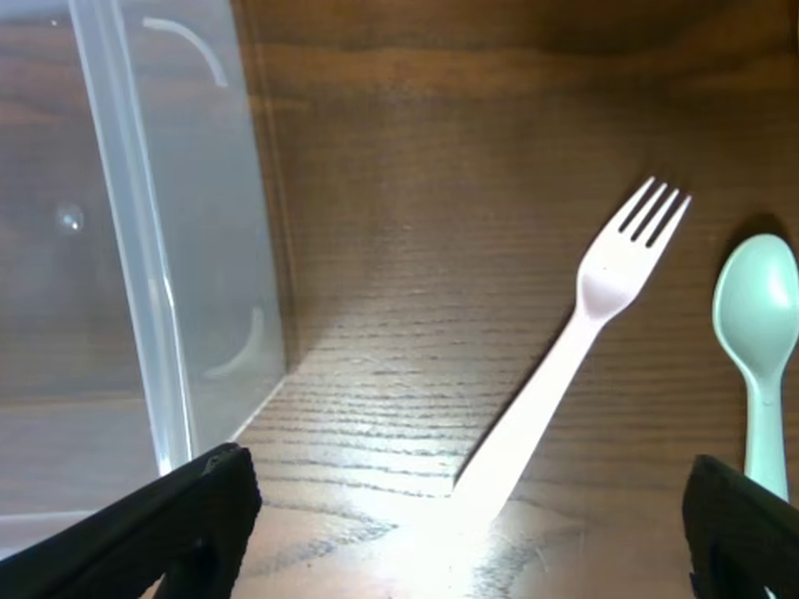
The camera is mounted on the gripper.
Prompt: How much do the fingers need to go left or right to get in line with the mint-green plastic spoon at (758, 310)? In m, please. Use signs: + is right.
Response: 0.112

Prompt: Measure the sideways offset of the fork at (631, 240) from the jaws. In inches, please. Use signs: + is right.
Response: 2.6

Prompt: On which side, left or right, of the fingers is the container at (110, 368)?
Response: left

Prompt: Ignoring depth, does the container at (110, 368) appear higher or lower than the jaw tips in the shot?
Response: higher

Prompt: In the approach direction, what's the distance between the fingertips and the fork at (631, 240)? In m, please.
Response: 0.130

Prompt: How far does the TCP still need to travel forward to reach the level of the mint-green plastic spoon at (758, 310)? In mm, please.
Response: 114

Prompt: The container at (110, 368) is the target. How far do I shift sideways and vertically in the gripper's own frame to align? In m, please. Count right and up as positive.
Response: (-0.158, -0.057)

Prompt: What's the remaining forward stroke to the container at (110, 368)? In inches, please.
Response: 5.2

